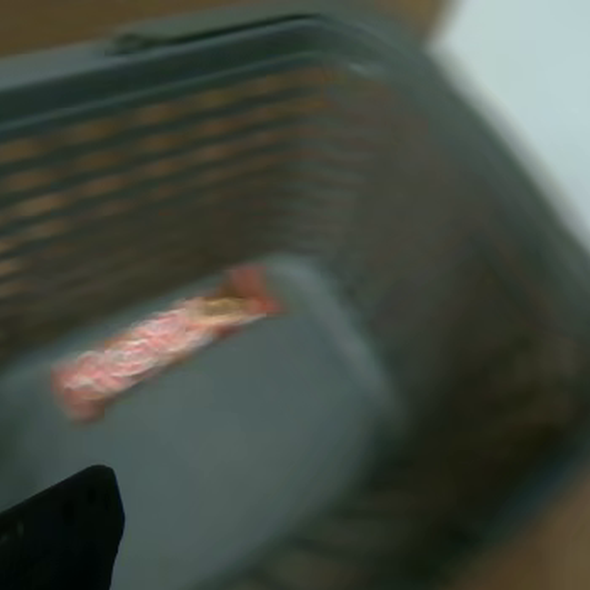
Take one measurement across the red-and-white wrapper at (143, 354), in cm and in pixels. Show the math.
True span ≈ 18.7 cm
Opposite edges: (60, 401), (265, 288)
Span in the image = √((265 - 60)² + (401 - 288)²) = 234 px
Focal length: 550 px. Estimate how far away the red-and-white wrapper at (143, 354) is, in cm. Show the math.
Depth = focal length · true span / span in the image = 550 · 18.7 / 234 = 44.0 cm
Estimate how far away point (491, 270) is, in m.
0.35
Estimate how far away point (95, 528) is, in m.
0.09
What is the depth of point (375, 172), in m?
0.40
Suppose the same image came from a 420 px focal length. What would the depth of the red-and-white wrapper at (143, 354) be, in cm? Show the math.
Depth = focal length · true span / span in the image = 420 · 18.7 / 234 = 33.6 cm
